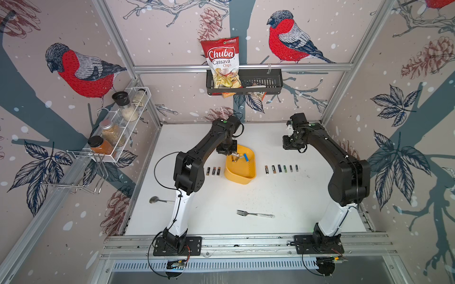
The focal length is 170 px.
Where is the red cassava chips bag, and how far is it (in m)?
(225, 67), 0.860 m
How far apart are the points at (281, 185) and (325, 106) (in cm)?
67.7
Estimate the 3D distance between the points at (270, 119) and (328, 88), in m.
0.42
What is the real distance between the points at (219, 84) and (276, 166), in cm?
56.4
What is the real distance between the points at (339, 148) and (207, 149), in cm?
43.9
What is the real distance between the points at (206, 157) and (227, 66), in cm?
49.8
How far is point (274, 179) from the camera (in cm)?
96.8
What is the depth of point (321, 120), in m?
1.26
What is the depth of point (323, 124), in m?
1.27
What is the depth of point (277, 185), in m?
0.94
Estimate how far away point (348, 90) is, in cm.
103.4
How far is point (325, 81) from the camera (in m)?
1.07
